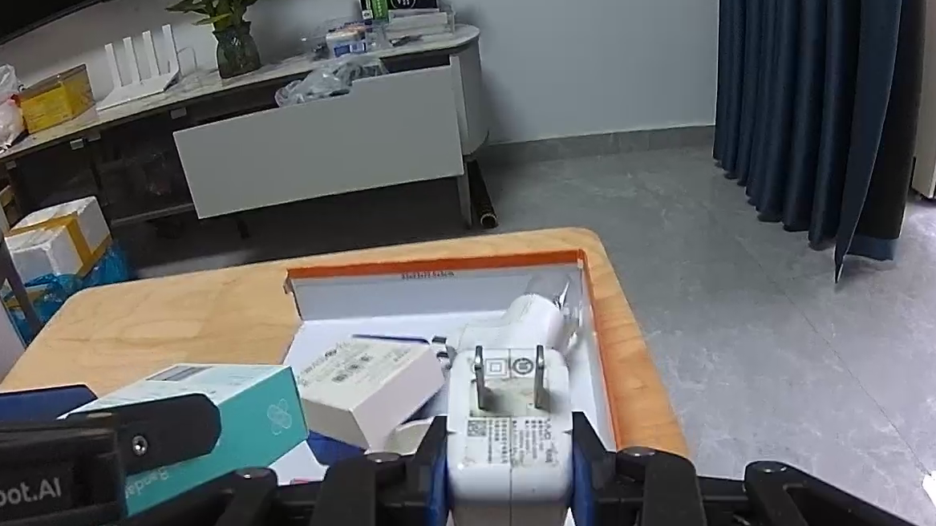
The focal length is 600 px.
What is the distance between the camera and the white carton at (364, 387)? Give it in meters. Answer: 0.278 m.
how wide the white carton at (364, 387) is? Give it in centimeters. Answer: 6.7 cm.
